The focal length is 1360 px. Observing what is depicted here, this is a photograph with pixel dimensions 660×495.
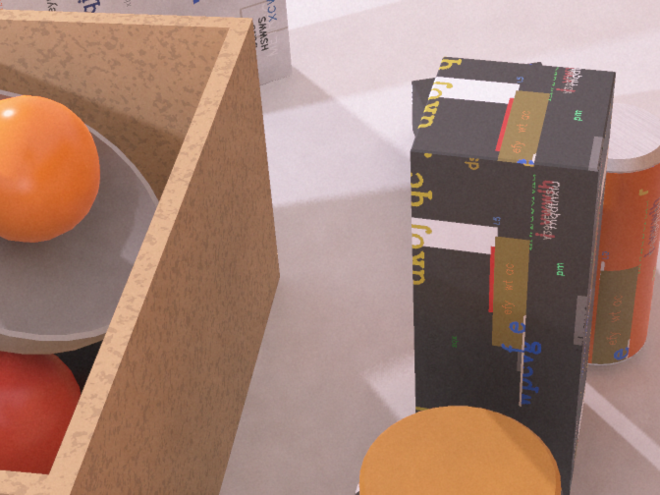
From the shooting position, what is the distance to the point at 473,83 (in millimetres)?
559

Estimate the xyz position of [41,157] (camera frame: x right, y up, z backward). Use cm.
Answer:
(-12.4, 3.9, -58.5)

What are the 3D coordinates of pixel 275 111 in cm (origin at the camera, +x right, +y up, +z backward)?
(-3.6, 9.0, -90.0)

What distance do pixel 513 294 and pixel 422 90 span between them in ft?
0.991

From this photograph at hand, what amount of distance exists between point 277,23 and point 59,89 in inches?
9.30

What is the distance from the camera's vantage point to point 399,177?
2.752ft

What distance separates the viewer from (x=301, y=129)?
883 mm

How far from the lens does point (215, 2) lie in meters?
0.869

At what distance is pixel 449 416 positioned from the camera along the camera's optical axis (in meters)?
0.552

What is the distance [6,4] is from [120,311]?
355 millimetres

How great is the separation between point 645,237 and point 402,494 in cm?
20.5

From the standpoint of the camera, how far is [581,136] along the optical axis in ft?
1.731

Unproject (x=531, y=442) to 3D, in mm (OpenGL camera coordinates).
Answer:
(80, -77, -539)

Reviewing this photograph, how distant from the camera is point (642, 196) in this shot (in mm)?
633

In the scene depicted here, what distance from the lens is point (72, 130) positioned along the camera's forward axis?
1.967 ft

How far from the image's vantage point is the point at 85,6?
0.826m

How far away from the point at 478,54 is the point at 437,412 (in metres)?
0.438

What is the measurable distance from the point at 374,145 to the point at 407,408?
226 millimetres
